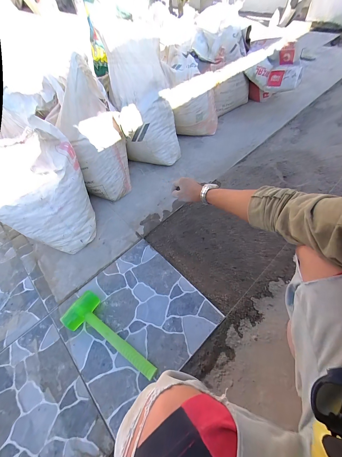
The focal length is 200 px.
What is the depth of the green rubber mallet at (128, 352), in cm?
56.8
